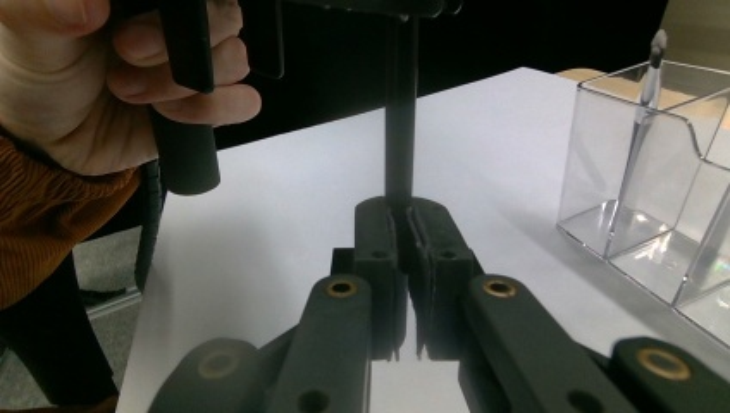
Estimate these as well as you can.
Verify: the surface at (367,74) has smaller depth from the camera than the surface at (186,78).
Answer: No
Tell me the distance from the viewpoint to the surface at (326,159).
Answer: Approx. 0.404 m
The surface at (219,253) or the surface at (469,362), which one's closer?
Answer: The surface at (469,362)
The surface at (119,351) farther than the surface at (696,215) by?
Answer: Approx. 0.965 m
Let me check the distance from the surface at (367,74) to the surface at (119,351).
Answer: Approx. 1.095 m
